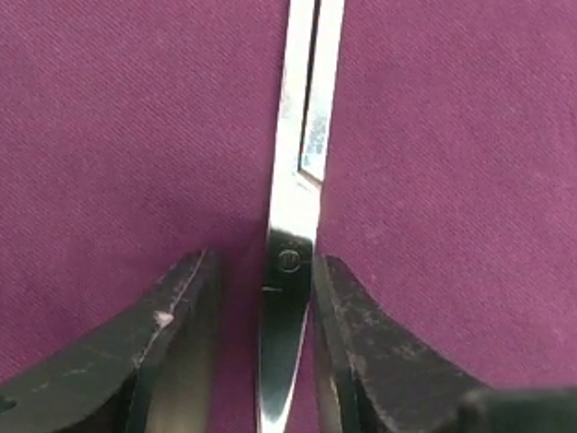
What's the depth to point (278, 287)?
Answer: 0.154 meters or so.
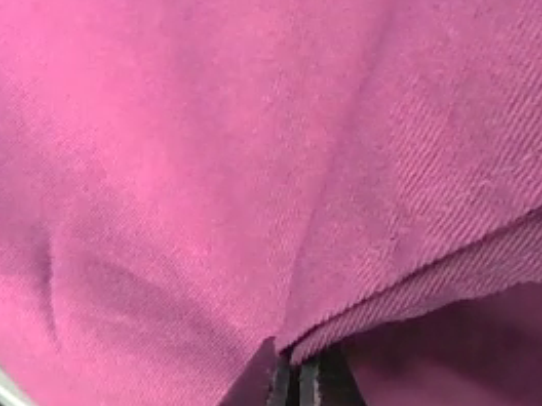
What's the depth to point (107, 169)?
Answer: 0.206 meters or so.
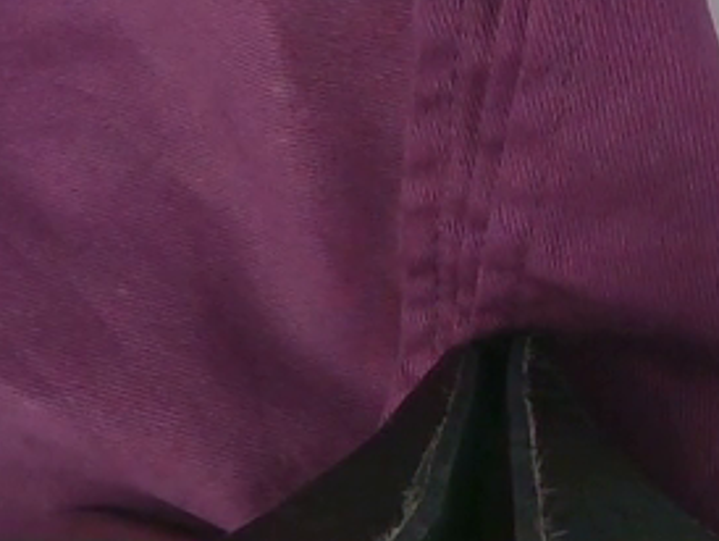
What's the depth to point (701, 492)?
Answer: 0.134 meters or so.
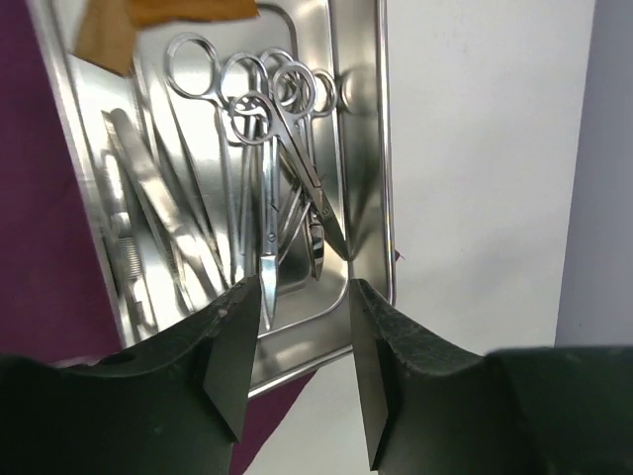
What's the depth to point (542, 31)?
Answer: 0.361 meters or so.
